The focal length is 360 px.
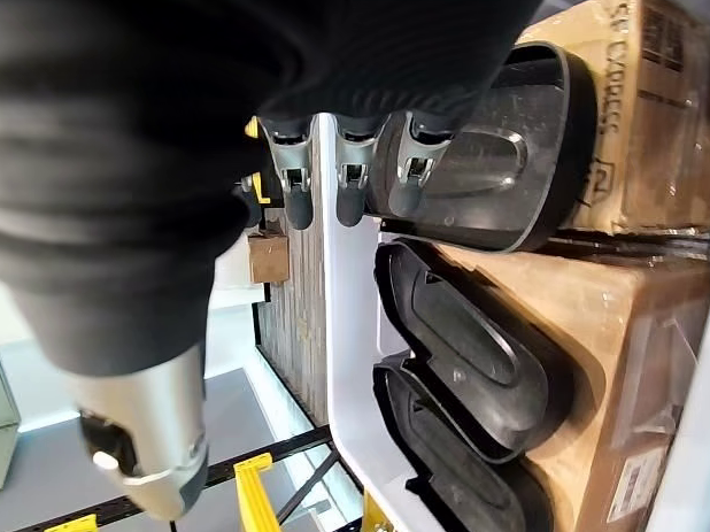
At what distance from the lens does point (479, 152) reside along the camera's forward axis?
329 mm

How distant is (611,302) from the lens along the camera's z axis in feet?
0.903

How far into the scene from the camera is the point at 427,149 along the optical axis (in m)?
0.135

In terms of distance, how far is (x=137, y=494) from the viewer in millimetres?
76

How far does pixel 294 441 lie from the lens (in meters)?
1.041

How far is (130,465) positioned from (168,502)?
17 mm

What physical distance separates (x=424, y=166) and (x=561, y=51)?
0.609 ft

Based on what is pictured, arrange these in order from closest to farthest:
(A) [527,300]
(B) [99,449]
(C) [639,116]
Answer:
(B) [99,449] < (C) [639,116] < (A) [527,300]

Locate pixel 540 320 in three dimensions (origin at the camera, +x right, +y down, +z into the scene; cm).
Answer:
(16.0, 4.7, 32.2)

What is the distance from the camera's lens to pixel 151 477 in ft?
0.237

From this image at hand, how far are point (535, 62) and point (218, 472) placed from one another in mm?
1104

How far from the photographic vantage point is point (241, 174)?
0.062 metres

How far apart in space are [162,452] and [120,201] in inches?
2.09

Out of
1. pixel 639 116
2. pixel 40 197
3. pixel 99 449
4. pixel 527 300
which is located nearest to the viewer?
pixel 40 197

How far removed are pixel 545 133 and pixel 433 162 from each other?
0.179 meters

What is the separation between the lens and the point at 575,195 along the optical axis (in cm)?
26.8

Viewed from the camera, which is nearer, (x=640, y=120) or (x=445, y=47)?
(x=445, y=47)

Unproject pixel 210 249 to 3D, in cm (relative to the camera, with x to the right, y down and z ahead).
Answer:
(-2.5, -0.3, 6.1)

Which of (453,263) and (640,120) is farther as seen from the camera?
(453,263)

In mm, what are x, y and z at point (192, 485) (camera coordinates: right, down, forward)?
(-39, 53, 84)

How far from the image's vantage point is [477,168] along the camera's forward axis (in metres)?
0.331

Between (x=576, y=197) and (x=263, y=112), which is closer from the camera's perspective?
(x=263, y=112)

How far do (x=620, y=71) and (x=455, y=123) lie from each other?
0.680ft
